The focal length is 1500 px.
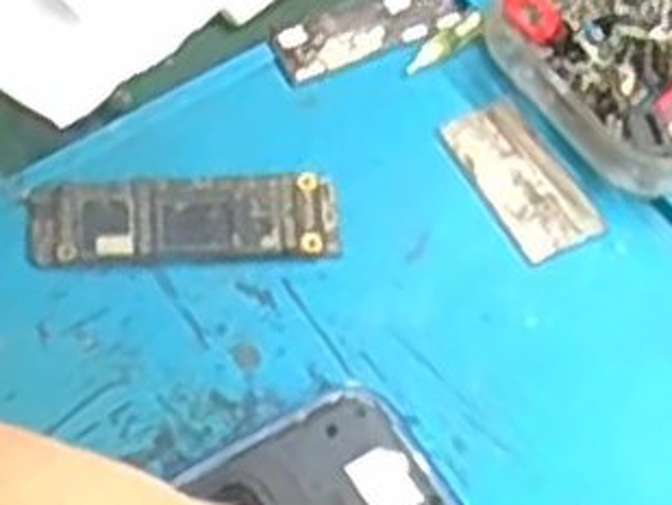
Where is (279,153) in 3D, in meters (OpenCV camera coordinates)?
(-0.012, -0.021, 0.324)

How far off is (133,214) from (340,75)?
60 mm

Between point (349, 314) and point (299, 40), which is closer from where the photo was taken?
point (349, 314)

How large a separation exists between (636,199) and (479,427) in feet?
0.201

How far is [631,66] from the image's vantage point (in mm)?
324

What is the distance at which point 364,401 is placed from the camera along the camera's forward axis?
0.290 meters

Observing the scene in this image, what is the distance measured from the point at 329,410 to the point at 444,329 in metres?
0.034

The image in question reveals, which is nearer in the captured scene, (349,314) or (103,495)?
(103,495)

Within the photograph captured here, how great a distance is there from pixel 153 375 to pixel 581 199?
98mm

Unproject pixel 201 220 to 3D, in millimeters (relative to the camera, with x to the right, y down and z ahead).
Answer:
(-28, -7, 313)

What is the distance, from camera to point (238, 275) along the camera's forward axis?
30.9cm

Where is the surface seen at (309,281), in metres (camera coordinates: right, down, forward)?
(-0.006, 0.006, 0.312)

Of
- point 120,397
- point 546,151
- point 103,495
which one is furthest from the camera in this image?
point 546,151

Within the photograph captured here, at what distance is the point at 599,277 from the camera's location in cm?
31.5

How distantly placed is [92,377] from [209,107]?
6.9 cm

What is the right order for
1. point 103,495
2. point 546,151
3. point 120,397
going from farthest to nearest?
1. point 546,151
2. point 120,397
3. point 103,495

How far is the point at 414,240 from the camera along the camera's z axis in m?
0.318

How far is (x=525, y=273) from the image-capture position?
0.315 m

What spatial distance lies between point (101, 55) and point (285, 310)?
0.076 m

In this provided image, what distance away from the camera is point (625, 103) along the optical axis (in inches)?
12.75

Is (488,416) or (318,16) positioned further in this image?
(318,16)

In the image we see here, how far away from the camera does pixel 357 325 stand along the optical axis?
0.308m

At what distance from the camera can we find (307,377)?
30.1 cm
